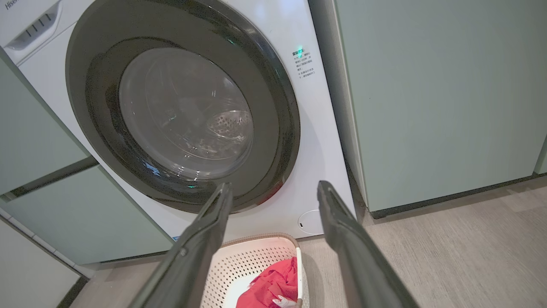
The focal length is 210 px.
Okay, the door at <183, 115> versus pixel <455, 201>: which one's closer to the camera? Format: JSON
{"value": "door at <183, 115>"}
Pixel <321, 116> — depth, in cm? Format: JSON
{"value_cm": 43.0}
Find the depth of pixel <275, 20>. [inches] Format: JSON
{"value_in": 13.4}
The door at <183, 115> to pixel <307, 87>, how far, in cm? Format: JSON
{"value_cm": 28.3}
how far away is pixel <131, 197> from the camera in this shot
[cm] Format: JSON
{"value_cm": 61.7}
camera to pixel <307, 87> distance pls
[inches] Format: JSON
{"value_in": 15.7}
